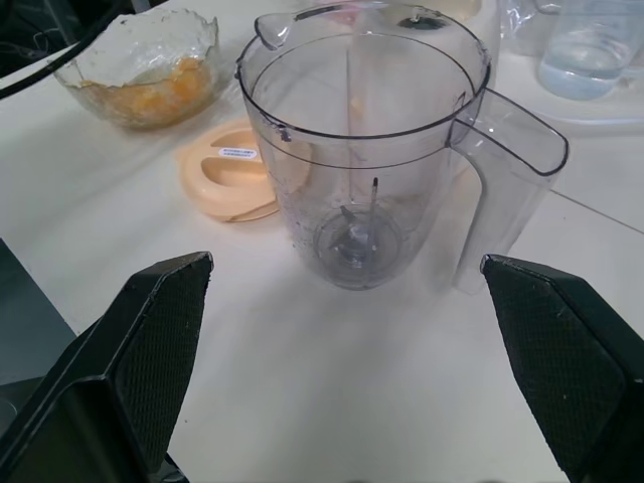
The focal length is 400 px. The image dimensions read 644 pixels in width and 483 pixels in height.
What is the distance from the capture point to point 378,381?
11.04 inches

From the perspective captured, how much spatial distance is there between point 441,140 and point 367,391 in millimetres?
184

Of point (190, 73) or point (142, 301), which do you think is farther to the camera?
point (190, 73)

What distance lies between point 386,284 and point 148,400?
0.278 m

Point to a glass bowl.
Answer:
[96,60]

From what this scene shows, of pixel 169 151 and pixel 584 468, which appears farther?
pixel 169 151

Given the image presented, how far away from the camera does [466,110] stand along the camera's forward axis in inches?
6.75

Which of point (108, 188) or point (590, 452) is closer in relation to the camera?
point (590, 452)

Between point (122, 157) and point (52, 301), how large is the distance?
0.579 ft

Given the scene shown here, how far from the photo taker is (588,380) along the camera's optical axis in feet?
0.207

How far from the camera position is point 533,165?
16.6 centimetres

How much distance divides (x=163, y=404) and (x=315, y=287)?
26.4cm

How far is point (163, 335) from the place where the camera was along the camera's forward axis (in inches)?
2.78

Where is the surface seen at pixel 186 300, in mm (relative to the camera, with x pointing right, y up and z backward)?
(-28, -13, -84)

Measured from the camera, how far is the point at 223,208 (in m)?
0.363

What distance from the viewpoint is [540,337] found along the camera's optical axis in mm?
75

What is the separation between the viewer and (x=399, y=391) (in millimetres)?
275

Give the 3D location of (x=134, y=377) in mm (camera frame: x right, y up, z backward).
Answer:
(-28, -21, -60)
